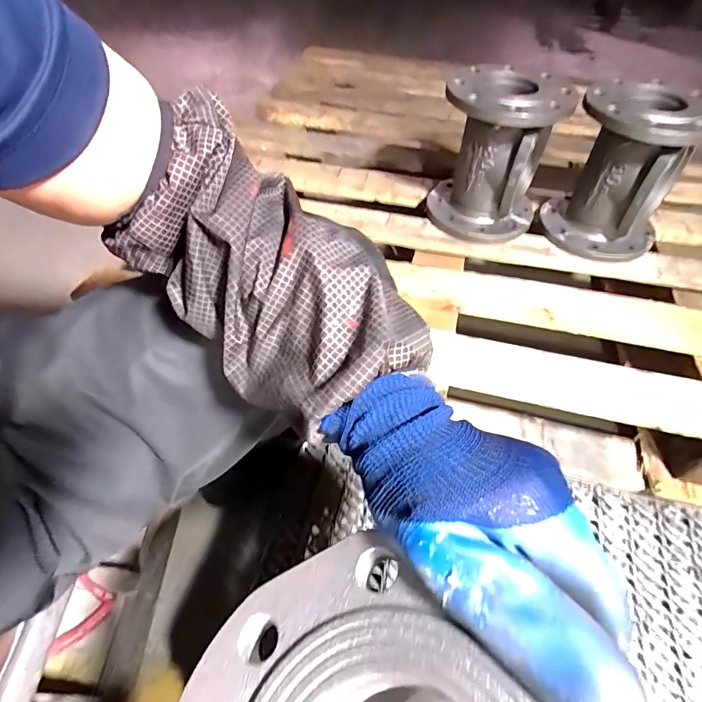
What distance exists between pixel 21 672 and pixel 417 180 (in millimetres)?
899

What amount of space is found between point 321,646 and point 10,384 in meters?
0.26

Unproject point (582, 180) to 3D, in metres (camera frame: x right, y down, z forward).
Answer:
(0.440, -0.323, 0.835)

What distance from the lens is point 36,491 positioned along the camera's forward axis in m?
0.29

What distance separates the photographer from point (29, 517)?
0.29 metres

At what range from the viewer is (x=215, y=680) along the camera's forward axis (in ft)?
0.63

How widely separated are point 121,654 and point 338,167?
34.65 inches

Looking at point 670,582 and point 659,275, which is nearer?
point 670,582

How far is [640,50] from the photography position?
49.50 inches

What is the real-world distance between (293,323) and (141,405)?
5.69 inches

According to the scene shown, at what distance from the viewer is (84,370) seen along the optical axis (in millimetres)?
293

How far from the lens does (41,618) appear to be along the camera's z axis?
35.6 cm

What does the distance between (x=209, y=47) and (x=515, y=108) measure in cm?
223.6

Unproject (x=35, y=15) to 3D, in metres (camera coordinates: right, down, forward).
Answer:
(-0.120, -0.127, 0.167)

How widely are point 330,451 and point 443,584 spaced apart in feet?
1.04

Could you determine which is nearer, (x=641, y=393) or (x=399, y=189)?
(x=641, y=393)

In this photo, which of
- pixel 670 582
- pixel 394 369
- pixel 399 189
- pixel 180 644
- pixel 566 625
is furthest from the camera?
pixel 399 189

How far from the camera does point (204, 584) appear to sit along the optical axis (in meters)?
0.59

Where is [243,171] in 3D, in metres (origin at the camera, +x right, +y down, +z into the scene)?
(-0.060, -0.100, 0.246)

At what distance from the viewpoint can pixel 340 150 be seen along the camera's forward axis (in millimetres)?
961

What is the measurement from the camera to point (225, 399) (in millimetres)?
318

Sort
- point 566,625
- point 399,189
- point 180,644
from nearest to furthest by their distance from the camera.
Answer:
point 566,625 → point 180,644 → point 399,189

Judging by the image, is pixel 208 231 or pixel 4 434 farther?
pixel 4 434
